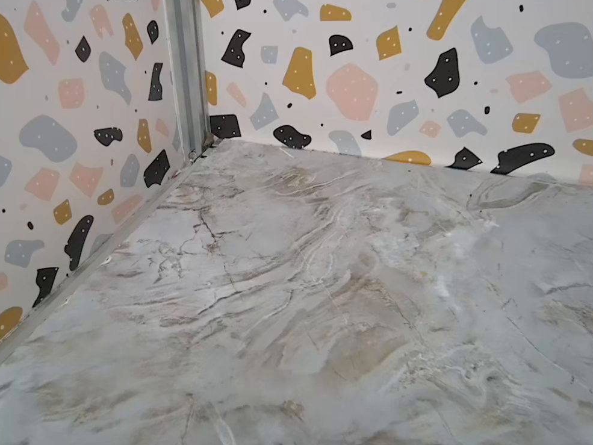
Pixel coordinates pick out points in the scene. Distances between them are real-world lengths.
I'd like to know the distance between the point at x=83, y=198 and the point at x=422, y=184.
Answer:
34.3 cm
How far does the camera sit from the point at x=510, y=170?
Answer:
49.5 cm
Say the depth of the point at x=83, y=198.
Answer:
38.3 cm
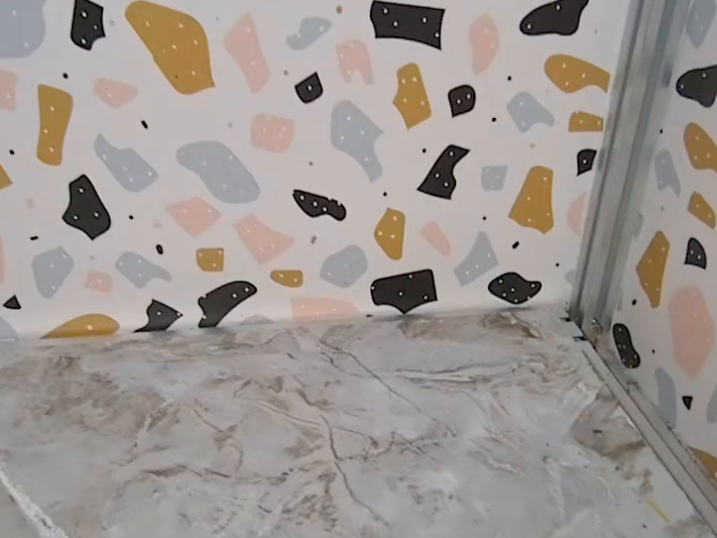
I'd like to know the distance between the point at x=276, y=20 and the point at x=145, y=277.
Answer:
20.2 cm
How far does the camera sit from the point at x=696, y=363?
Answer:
47.4 cm
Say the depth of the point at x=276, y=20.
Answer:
48.7 cm
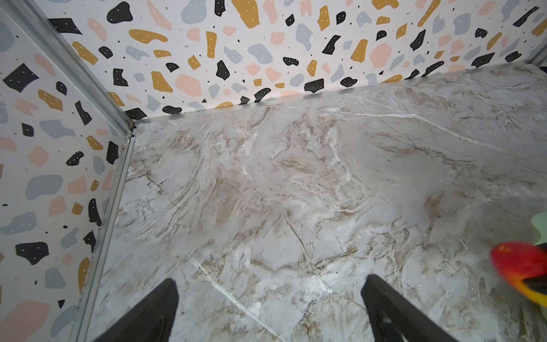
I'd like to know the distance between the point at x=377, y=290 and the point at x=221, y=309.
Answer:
28.2 cm
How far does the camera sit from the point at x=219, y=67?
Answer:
45.6 cm
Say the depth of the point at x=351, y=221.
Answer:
35.0 cm
